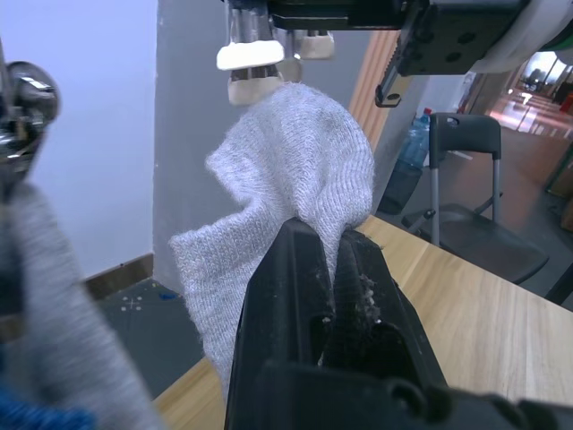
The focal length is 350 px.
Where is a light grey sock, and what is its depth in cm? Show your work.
Location: (295, 159)
Edge pixels: (188, 306), (355, 121)
Apparent span = √((355 - 188)² + (306 - 121)²) = 249 px
True span ≈ 7.3 cm
Distance = focal length · true span / apparent span = 350 · 7.3 / 249 = 10.3 cm
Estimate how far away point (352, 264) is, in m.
0.074
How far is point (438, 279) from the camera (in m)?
0.426
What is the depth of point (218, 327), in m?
0.095
